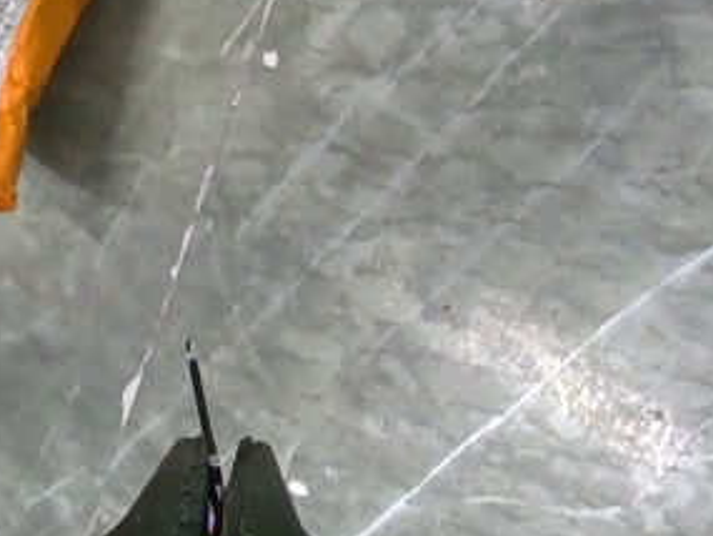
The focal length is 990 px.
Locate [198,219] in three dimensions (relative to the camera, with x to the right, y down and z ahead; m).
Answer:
(-0.057, -0.017, 0.353)

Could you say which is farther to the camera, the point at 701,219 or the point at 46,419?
the point at 46,419

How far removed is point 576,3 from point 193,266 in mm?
159

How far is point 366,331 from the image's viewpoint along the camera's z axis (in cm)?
30.9

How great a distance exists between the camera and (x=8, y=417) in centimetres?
42.6

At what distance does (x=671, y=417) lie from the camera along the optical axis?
254 mm

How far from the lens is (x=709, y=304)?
0.818ft

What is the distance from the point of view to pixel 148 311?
1.209ft

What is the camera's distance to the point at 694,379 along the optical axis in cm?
25.1

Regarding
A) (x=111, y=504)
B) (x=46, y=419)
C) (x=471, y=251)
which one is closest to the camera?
(x=471, y=251)

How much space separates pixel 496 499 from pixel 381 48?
0.138 meters

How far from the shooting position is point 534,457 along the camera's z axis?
0.276 m

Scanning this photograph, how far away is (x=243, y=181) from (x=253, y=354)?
59 mm

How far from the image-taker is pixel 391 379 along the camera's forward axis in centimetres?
30.4

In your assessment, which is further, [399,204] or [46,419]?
[46,419]

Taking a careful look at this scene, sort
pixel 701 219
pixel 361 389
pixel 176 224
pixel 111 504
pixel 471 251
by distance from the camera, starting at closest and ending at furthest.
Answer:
pixel 701 219
pixel 471 251
pixel 361 389
pixel 176 224
pixel 111 504

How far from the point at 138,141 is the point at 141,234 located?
0.115 feet

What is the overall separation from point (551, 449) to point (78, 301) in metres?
0.209

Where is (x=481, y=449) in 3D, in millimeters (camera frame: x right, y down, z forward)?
(36, 53, 286)

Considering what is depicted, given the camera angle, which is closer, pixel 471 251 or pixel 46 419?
pixel 471 251

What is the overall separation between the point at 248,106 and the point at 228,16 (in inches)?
1.28

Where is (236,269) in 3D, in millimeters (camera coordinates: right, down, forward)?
(-42, 1, 342)

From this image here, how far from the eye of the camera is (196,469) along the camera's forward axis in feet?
0.411
